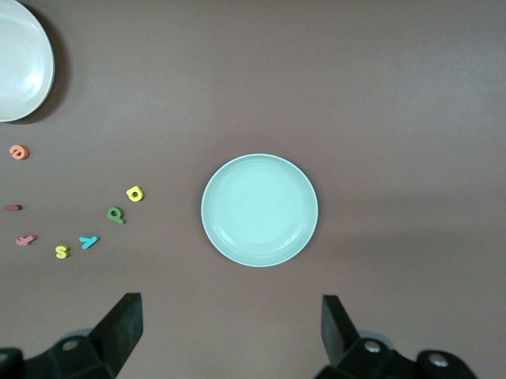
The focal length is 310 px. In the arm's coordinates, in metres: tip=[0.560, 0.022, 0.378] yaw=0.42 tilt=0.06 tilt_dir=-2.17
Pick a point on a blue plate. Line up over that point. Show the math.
Blue plate: at (258, 209)
Where the gripper would land: (256, 193)
Gap right in the image ≈ 0.004 m
Gap up in the image ≈ -0.029 m
Image right, in the arm's axes = (cos(yaw), sin(yaw)) = (cos(0.42), sin(0.42)) = (0.913, 0.408)
Image up, in the arm's axes = (-sin(yaw), cos(yaw)) = (-0.408, 0.913)
Move = gap right · image right + gap up · image up = 0.004 · (0.913, 0.408) + (-0.029) · (-0.408, 0.913) = (0.015, -0.025) m
Target = tip + move = (0.560, 0.022) + (0.015, -0.025) = (0.575, -0.003) m
Length of the move = √(0.015² + (-0.025)²) = 0.029 m
Already lined up (within 0.02 m)? 0.029 ≥ 0.02, so no
